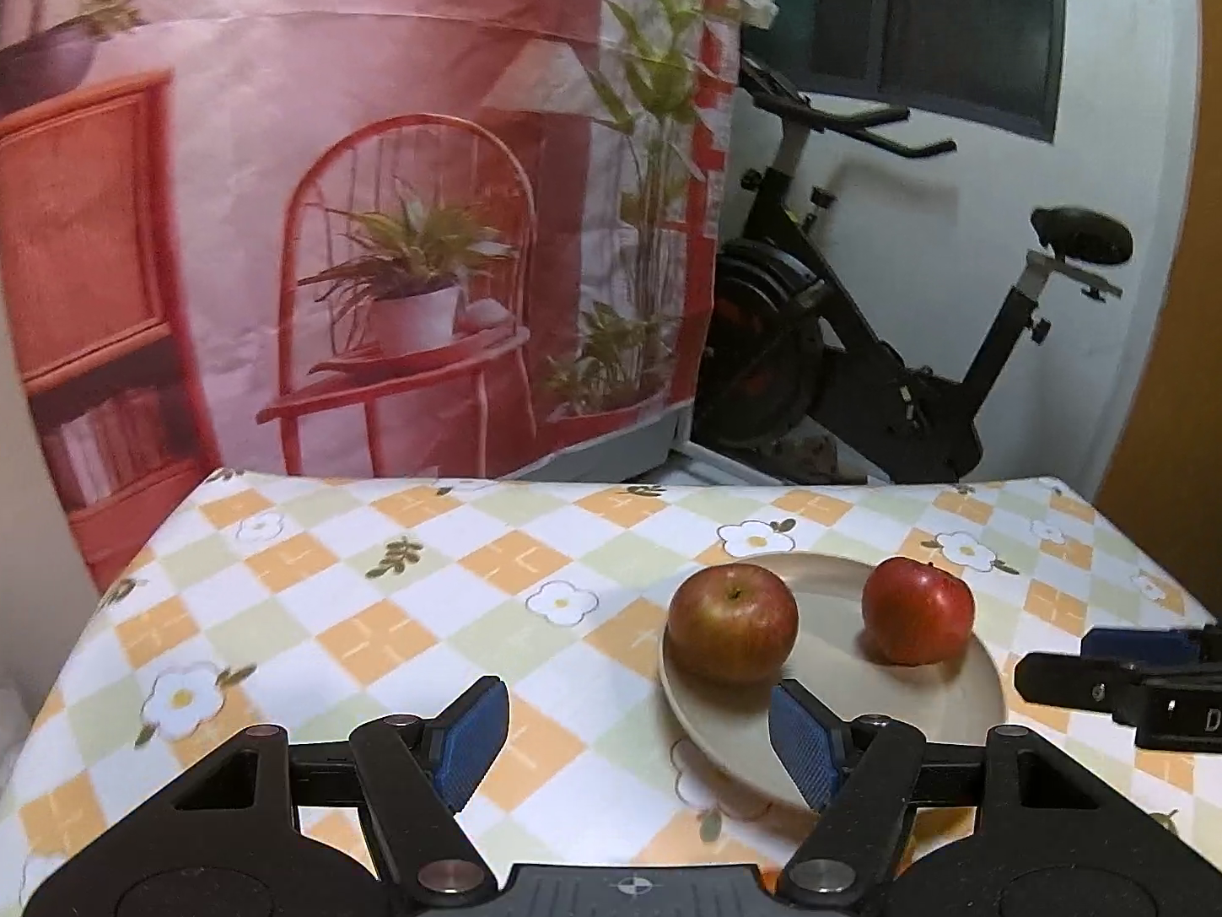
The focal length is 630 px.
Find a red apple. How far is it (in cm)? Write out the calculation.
Position in the image: (734, 617)
Opposite edges: (670, 606), (795, 637)
Apparent size = √((795 - 670)² + (637 - 606)²) = 129 px
Actual size ≈ 6.4 cm
Distance = focal length × actual size / apparent size = 630 × 6.4 / 129 = 31.3 cm
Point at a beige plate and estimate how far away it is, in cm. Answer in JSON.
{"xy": [955, 700], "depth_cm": 32.1}
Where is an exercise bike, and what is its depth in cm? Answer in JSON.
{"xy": [767, 369], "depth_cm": 136.7}
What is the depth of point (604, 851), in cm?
24.7
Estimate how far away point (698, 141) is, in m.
1.042
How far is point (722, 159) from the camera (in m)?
1.114
